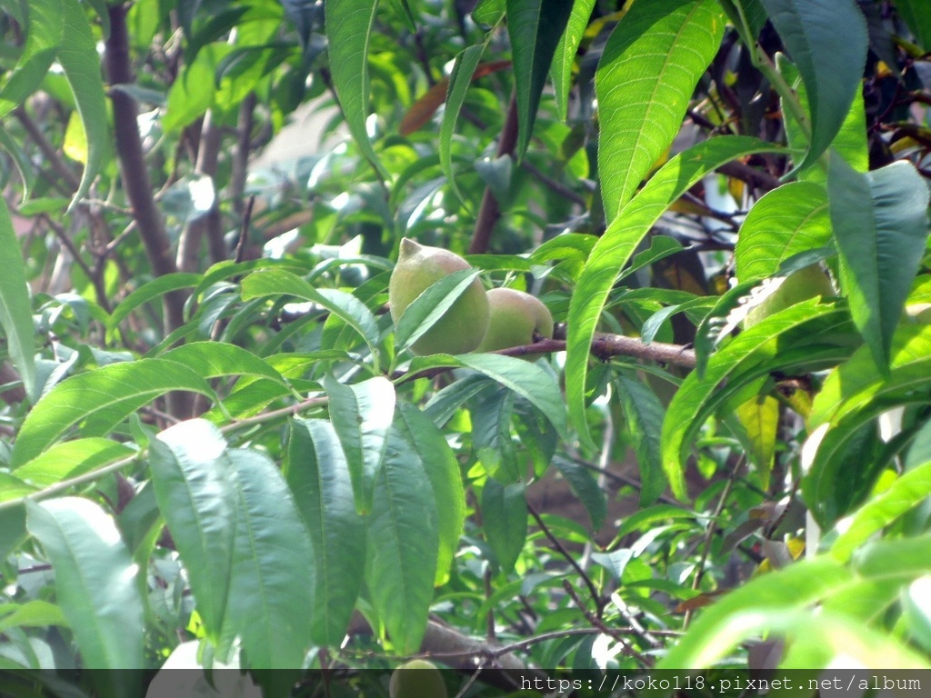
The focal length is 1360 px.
Input: If I'm looking through this camera, how far away is the thin twig near 710,537, in m? Tell me briefly.
Output: The thin twig near 710,537 lies at roughly 0.750 m from the camera.
Input: How far off is the brown woody branch near 212,216 from whoever took this picture, in m? Tell me briefly.
Output: The depth of the brown woody branch near 212,216 is 0.944 m.
Input: Give me the range from the camera to the long narrow green leaf near 625,244. I need it in m. Tell me briefly.
Output: The camera is separated from the long narrow green leaf near 625,244 by 0.471 m.
